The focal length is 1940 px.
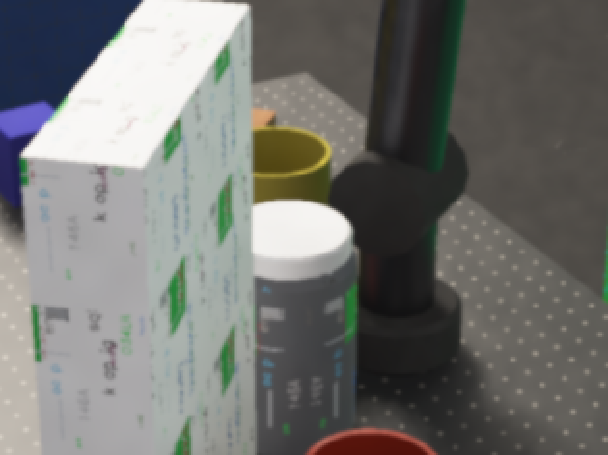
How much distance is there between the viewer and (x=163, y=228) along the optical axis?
0.863 metres

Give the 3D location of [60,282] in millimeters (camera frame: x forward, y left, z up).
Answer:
(856, 107, -24)

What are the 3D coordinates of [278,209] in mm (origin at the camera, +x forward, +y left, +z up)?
(1154, 15, 11)

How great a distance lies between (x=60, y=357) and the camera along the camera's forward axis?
87.5cm

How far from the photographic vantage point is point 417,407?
1.218m

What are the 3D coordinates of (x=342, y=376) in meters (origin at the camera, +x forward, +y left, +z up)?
(1.151, -0.023, -0.089)

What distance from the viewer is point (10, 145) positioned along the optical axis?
143.3 cm

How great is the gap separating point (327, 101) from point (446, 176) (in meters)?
0.428

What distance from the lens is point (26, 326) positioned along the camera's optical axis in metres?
1.305

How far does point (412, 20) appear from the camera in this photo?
1.146m

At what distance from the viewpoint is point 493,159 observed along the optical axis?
2.971 metres

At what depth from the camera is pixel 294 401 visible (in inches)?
44.91

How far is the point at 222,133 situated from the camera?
37.68 inches
